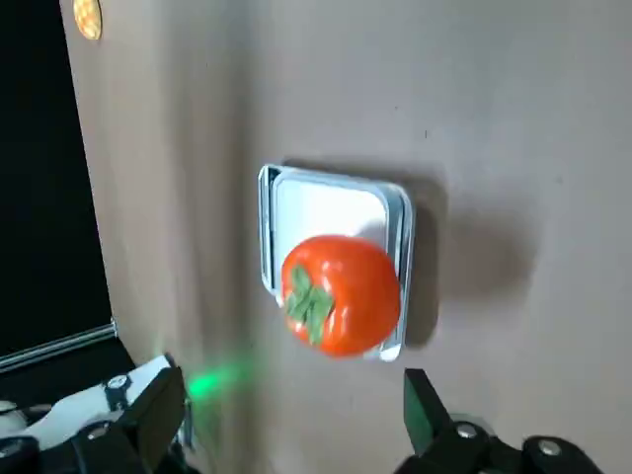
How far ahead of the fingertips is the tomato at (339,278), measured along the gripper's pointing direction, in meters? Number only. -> 0.076
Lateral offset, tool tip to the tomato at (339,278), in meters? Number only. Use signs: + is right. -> 0.021
